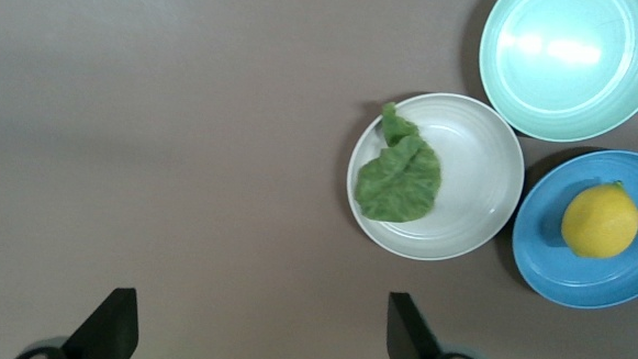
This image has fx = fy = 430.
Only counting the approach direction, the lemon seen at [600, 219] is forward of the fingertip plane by 281 mm.
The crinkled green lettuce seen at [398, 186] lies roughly 360 mm from the fingertips.
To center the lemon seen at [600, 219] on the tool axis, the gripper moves 338 mm to the right and 34 mm down.
